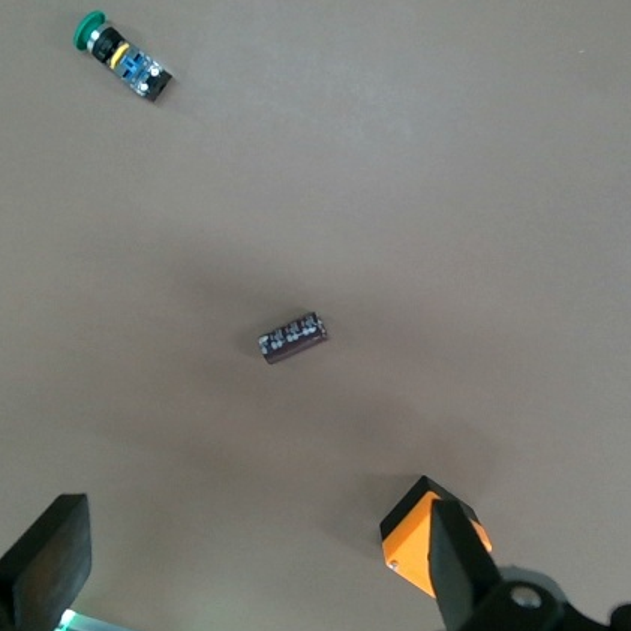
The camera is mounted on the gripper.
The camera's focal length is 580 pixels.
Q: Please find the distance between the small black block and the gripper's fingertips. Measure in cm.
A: 38.6
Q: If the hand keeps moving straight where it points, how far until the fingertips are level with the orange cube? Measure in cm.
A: 36.5
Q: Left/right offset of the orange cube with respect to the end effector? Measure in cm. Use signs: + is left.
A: -11.5
